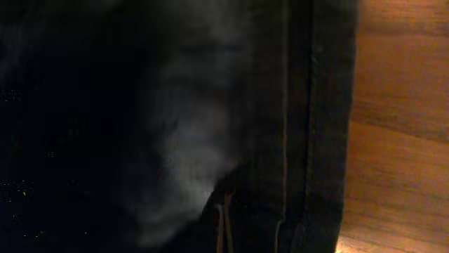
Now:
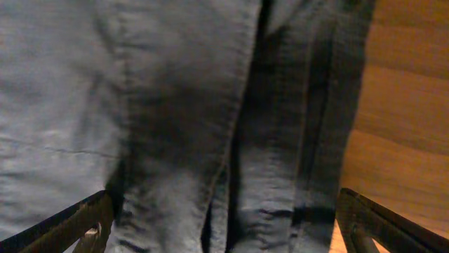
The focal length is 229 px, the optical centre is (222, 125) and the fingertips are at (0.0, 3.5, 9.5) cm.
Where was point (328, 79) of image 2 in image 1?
[311, 46]
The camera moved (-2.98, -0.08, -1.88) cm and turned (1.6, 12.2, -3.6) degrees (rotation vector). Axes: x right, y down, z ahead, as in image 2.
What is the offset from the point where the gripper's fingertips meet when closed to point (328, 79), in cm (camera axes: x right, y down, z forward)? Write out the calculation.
Match in image 1: (311, 46)
Lens distortion: small
Without the rotation = (311, 46) rotated by (-1.6, -12.2, 3.6) degrees = (262, 61)
Disparity in x = 262 - 328 = -66 px
Pixels from centre = 262 - 222 = 40 px
Depth = (focal length * move right - pixels from centre * move ahead) / disparity = (229 * (-2.98) - 40 * (-1.88)) / (-66) = (-682.42 - (-75.2)) / (-66) = -607.22 / (-66) = 9.2 cm
Right of the camera = (x - centre x) * depth / focal length = (328 - 222) * 9.2 / 229 = 4.3 cm
Down from the camera = (y - centre y) * depth / focal length = (79 - 125) * 9.2 / 229 = -1.8 cm
From the fingertips = (right, down, depth) - fingertips = (4.3, -1.8, 9.2) - (0.0, 3.5, 9.5) = (4.3, -5.3, -0.3) cm
Would closing now pinch that exact spot? no
